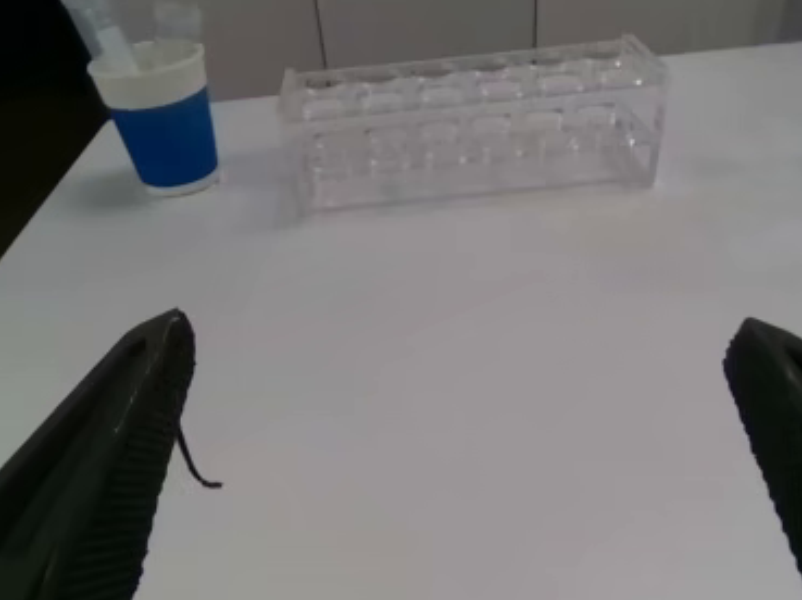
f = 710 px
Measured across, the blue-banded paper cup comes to 62mm.
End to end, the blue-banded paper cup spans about 102mm.
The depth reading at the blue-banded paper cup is 459mm.
